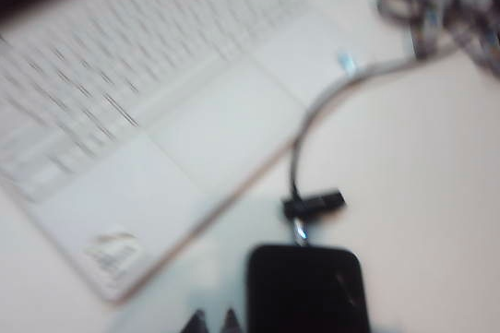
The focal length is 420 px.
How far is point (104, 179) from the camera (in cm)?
28.5
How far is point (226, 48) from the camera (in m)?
0.349
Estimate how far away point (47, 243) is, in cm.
26.9
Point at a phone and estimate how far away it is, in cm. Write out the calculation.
Location: (307, 314)
Endpoints: (247, 311), (366, 311)
Size in pixels = 366 − 247 = 119 px
Actual size ≈ 8.0 cm
Distance from the camera = focal length × actual size / size in pixels = 420 × 8.0 / 119 = 28.2 cm
